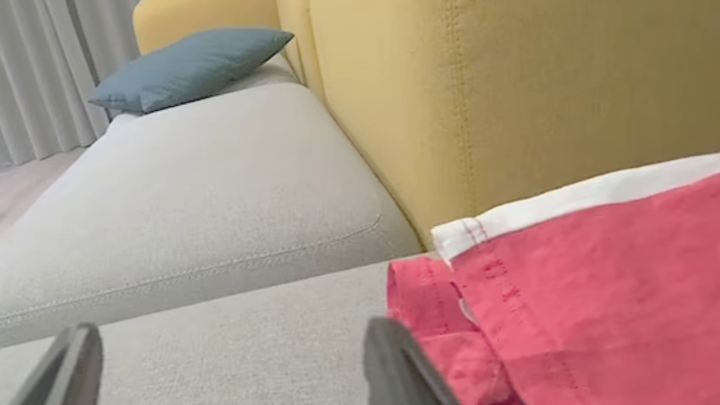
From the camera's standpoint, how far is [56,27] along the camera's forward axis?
3550 millimetres

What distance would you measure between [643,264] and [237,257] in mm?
460

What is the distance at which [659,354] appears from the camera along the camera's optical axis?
0.228 meters

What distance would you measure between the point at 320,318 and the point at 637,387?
21.4cm

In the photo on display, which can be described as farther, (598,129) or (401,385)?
(598,129)

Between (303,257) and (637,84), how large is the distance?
0.317 m

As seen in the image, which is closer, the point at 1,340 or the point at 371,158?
the point at 1,340

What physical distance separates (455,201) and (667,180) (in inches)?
14.08

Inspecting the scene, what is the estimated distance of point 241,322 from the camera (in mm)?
417

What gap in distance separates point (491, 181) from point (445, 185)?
0.161 feet

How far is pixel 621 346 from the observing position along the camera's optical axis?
0.758ft

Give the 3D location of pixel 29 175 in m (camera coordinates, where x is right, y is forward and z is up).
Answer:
(-1.734, 3.247, 0.164)

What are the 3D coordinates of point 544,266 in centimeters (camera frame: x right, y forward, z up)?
(6.8, 26.2, -2.5)

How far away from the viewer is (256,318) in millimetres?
422

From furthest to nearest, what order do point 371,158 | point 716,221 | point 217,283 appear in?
point 371,158 → point 217,283 → point 716,221

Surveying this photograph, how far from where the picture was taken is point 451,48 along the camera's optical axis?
1.924 ft

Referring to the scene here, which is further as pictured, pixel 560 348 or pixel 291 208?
pixel 291 208

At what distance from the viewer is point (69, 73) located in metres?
3.627

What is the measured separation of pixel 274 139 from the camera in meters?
1.021

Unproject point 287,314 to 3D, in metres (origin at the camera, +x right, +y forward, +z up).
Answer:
(-0.046, 0.417, -0.072)

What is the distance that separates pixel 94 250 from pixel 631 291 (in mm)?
590

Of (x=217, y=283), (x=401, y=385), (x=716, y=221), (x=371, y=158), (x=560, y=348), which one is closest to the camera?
(x=401, y=385)

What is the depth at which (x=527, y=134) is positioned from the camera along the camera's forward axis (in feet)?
1.962
